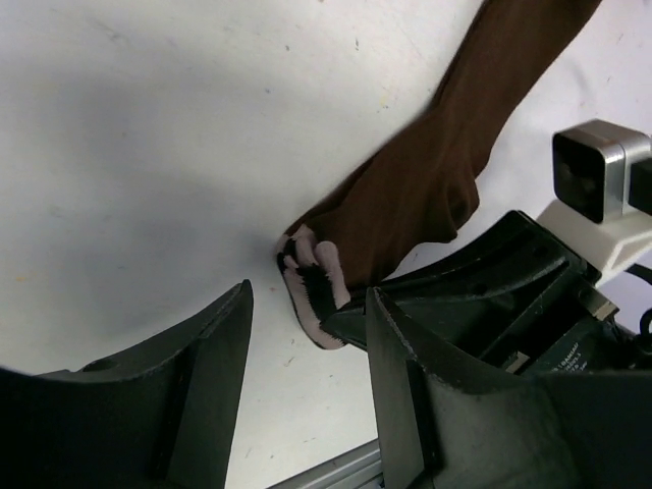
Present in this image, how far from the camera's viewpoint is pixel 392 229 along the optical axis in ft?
0.750

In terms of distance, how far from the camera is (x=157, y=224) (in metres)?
0.144

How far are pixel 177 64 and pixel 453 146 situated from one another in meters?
0.164

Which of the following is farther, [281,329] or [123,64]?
[281,329]

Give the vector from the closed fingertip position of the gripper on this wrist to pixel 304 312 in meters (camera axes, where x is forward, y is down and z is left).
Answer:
(0.051, 0.015, 0.004)

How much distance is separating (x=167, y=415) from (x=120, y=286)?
88 millimetres

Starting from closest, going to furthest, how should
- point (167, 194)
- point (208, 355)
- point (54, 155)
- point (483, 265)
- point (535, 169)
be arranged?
point (208, 355) < point (54, 155) < point (167, 194) < point (483, 265) < point (535, 169)

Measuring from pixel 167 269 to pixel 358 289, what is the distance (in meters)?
0.104

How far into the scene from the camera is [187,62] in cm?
12.7

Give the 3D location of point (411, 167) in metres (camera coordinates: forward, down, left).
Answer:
(0.216, -0.043, -0.047)

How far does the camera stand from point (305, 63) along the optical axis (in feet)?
0.508

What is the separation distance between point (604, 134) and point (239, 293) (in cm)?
18.5

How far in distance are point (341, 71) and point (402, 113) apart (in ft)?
0.158

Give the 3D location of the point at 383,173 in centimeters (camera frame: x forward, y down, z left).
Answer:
(20.5, -3.8, -3.0)

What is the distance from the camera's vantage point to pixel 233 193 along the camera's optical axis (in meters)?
0.159

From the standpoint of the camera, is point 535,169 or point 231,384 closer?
point 231,384

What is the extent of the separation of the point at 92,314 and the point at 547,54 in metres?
0.289

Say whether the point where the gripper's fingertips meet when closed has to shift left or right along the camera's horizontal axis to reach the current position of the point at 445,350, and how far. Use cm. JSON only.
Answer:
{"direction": "right", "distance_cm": 3.2}

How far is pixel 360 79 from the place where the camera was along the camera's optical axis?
0.176 meters

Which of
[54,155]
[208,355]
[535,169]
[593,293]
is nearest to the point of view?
[208,355]

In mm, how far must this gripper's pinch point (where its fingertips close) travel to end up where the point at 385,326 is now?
52

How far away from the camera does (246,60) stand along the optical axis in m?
0.139

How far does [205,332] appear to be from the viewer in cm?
9.6

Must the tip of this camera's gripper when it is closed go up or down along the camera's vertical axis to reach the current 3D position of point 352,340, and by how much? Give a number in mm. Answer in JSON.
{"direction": "down", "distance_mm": 30}

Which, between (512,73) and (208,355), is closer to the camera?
(208,355)

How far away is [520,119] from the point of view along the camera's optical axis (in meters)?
0.285

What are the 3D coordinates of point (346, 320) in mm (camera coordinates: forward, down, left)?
(199, 36, -11)
